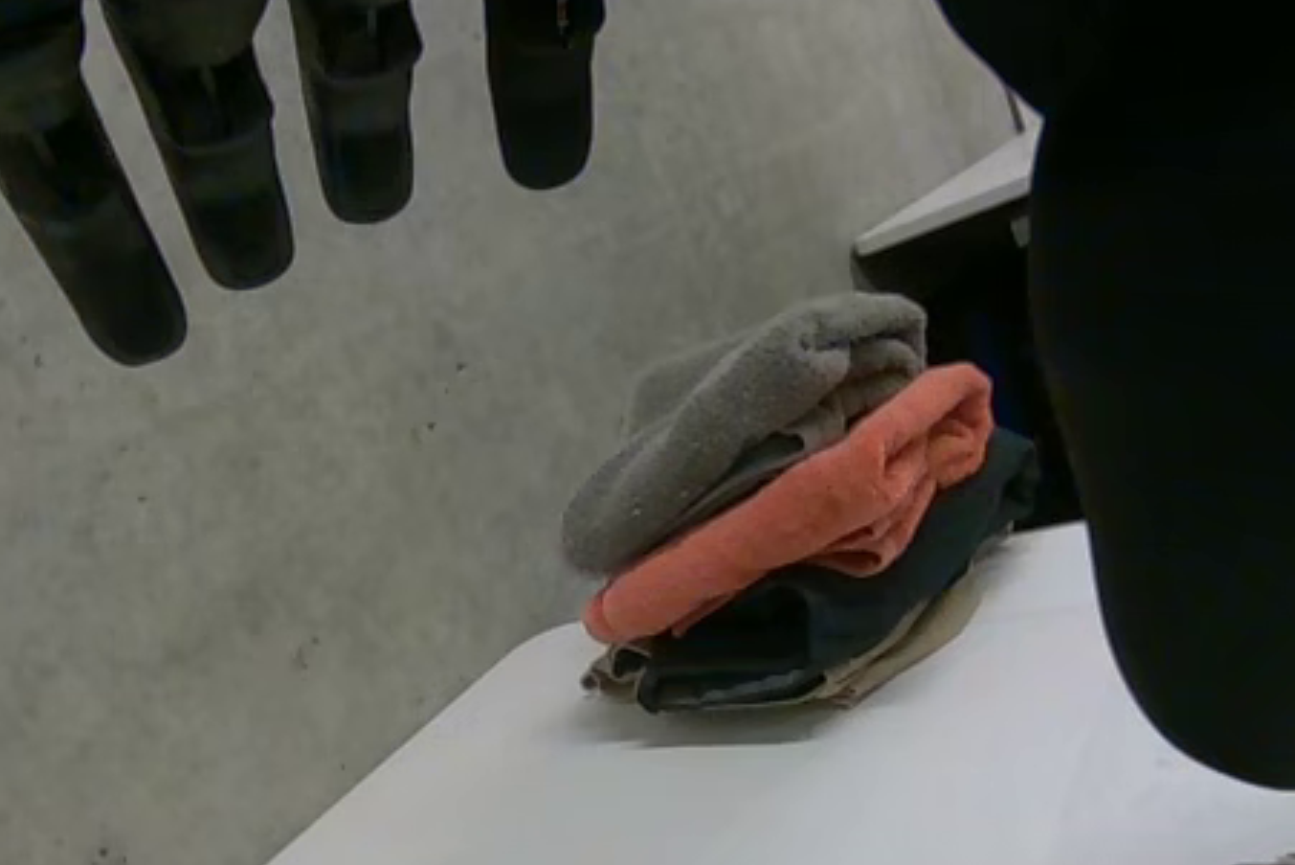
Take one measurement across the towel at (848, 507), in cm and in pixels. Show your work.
Actual size ≈ 22.5 cm
Opposite edges: (657, 634), (989, 414)
Apparent size = √((989 − 657)² + (634 − 414)²) = 398 px
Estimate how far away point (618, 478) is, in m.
0.633
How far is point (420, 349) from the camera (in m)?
0.989
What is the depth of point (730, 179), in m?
1.466
